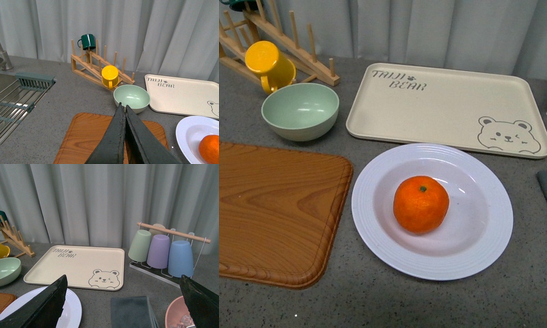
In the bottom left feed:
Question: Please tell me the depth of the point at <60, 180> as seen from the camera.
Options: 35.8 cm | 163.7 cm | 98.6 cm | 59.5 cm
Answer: 59.5 cm

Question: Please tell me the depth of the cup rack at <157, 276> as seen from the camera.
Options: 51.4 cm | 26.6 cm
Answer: 51.4 cm

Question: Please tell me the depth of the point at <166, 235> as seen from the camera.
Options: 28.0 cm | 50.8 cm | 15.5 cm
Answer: 50.8 cm

